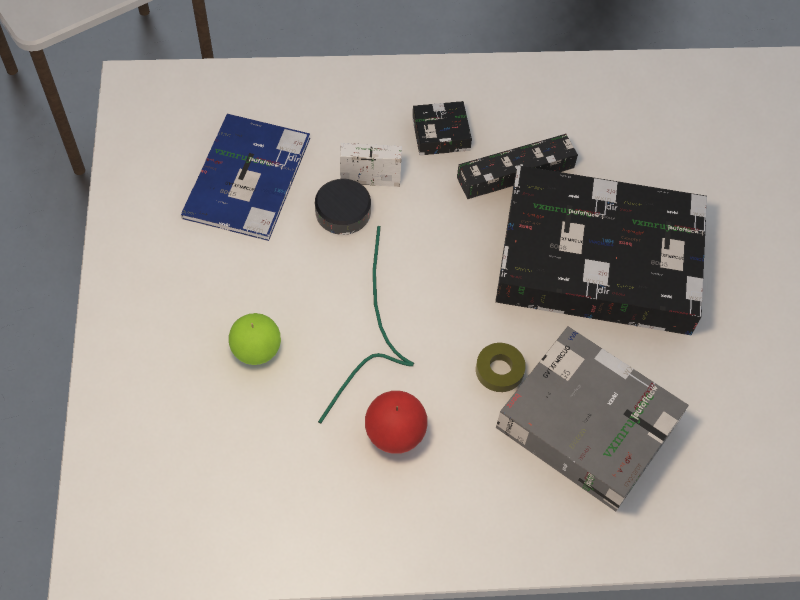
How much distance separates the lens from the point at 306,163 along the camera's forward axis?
68.63 inches

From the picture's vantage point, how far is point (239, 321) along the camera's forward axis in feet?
5.015

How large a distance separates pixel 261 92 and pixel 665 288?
2.377 feet

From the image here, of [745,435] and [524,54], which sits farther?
[524,54]

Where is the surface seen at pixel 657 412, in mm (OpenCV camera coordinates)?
(345, 151, 1483)

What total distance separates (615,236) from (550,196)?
0.115 m

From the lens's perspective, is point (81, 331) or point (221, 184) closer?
point (81, 331)

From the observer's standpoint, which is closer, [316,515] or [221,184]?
[316,515]

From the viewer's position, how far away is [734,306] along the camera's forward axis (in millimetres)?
1637

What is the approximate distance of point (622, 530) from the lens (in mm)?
1459

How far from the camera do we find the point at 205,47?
2615 mm

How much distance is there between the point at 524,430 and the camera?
1.472 m

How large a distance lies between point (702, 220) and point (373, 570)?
0.706 metres

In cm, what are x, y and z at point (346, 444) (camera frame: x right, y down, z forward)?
(-7.3, 19.7, 150.7)

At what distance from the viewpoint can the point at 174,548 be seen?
1.428 metres

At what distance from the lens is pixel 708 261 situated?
1675 mm

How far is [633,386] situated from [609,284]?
0.532 feet
